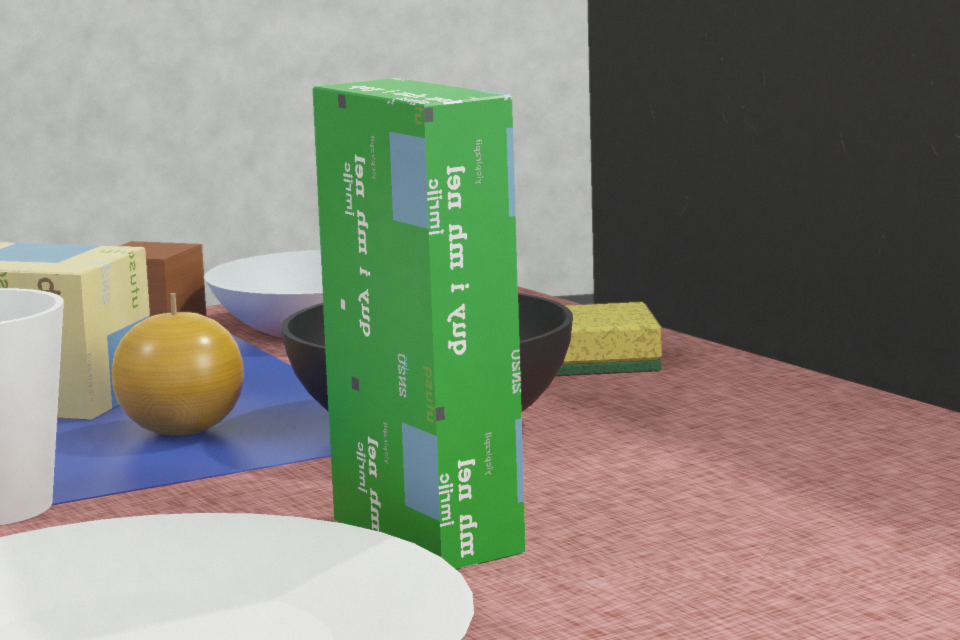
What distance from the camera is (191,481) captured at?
949 millimetres

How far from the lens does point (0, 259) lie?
1075mm

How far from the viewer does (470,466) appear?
818 mm

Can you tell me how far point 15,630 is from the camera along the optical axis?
76.4cm

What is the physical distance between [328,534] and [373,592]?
0.05m

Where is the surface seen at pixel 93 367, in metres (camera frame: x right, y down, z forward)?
(-0.189, 0.023, 1.050)

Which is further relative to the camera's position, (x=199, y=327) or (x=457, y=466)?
(x=199, y=327)

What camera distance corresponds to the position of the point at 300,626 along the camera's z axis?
759 millimetres

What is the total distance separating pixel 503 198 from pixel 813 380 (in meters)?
0.33

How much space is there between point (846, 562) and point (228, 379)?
12.74 inches

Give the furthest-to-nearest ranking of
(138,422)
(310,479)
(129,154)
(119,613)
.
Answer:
(129,154) > (138,422) > (310,479) > (119,613)

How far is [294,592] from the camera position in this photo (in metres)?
0.79

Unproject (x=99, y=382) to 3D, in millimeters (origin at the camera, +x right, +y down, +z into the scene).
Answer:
(-187, 31, 1056)

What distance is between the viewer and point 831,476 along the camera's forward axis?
92.5cm

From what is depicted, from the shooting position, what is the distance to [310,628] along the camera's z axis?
757mm

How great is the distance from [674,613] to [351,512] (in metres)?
0.16

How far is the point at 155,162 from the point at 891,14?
3291 mm

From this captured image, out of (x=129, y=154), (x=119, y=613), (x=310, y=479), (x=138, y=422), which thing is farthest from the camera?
(x=129, y=154)

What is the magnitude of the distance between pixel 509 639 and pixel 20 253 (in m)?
0.44

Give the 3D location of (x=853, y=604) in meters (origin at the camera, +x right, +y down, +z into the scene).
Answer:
(0.135, 0.103, 0.774)

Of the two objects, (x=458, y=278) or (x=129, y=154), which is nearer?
(x=458, y=278)

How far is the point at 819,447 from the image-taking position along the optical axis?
96.8 cm
